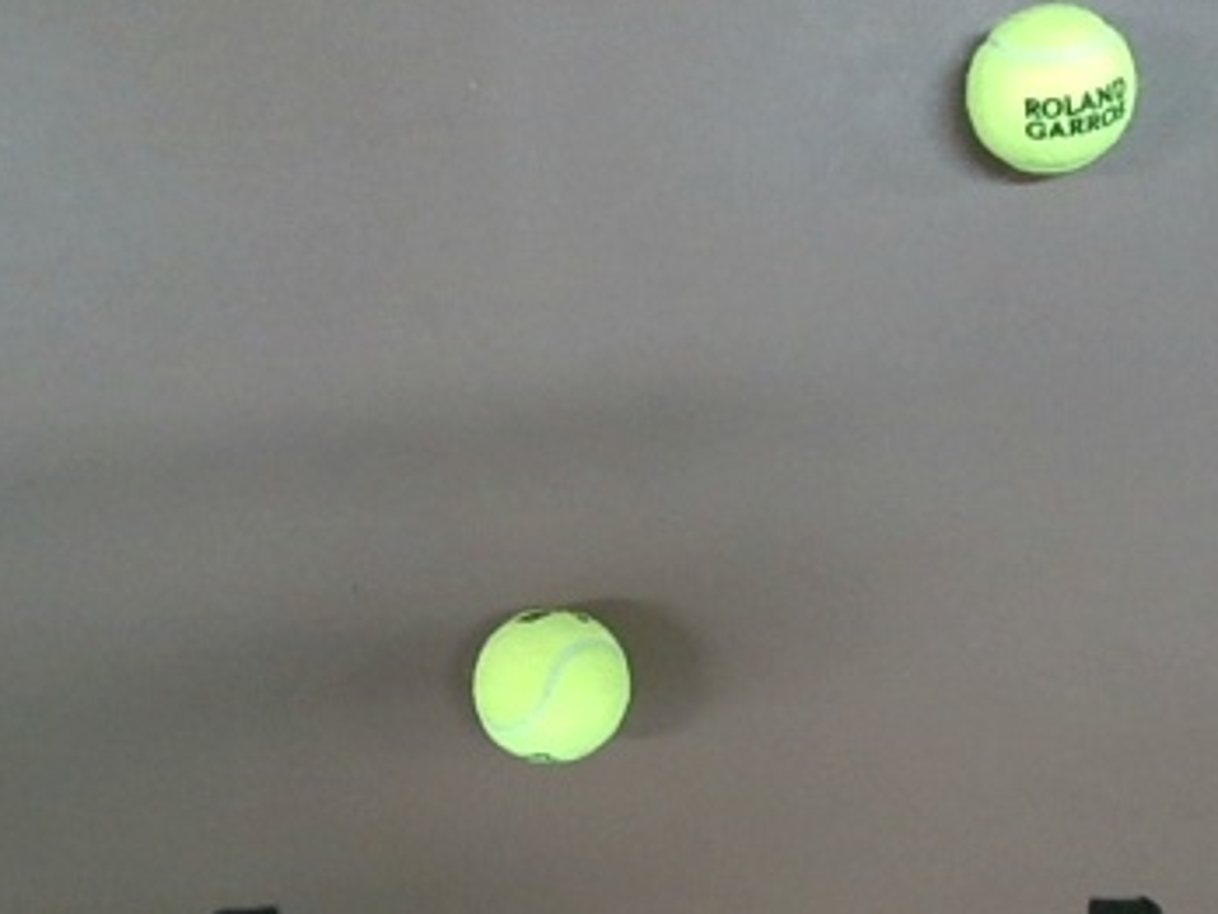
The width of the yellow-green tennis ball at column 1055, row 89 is 66 millimeters.
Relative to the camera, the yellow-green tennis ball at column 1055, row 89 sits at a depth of 533 millimeters.
